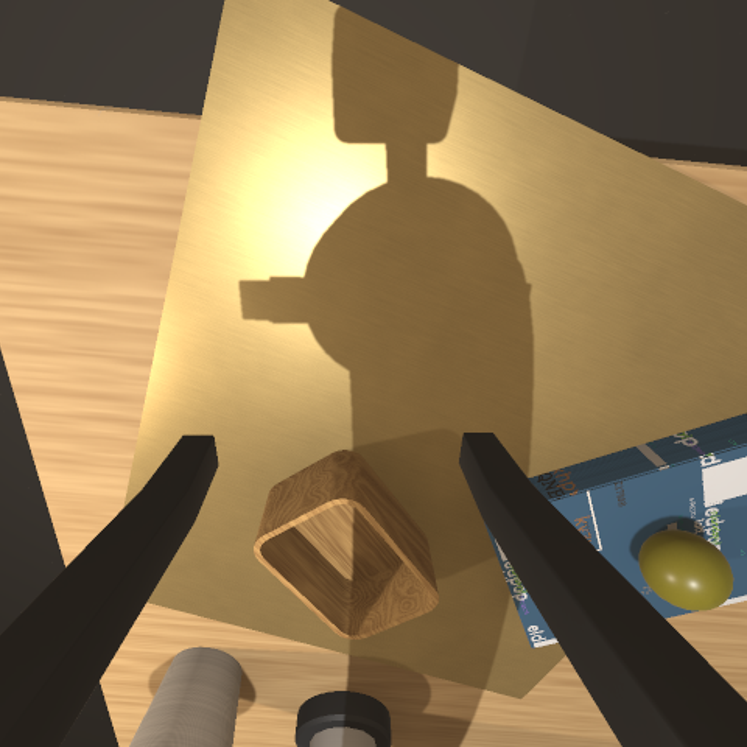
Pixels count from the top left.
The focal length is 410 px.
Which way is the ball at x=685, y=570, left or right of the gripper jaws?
Pretty sure it's right.
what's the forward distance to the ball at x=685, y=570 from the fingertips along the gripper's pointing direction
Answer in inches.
The ball at x=685, y=570 is 2.1 inches ahead.
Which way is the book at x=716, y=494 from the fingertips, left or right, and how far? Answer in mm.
I'd say 223 millimeters right.
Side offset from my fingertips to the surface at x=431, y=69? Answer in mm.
Maybe 41 millimeters right.
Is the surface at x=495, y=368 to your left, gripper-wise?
nope
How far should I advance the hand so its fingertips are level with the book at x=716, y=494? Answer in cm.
8.6 centimeters from the fingertips.
